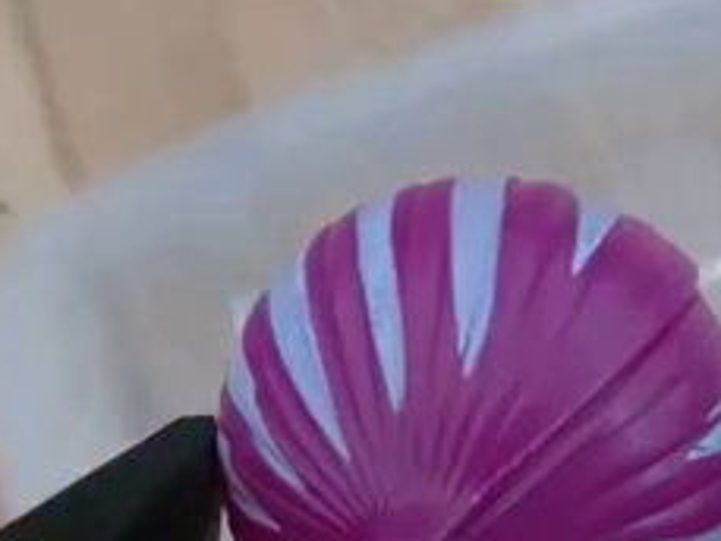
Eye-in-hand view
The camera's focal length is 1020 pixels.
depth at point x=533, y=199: 10 centimeters
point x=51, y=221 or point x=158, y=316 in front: point x=51, y=221
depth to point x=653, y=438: 9 centimeters
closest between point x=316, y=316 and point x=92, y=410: point x=316, y=316
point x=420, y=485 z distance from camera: 9 centimeters
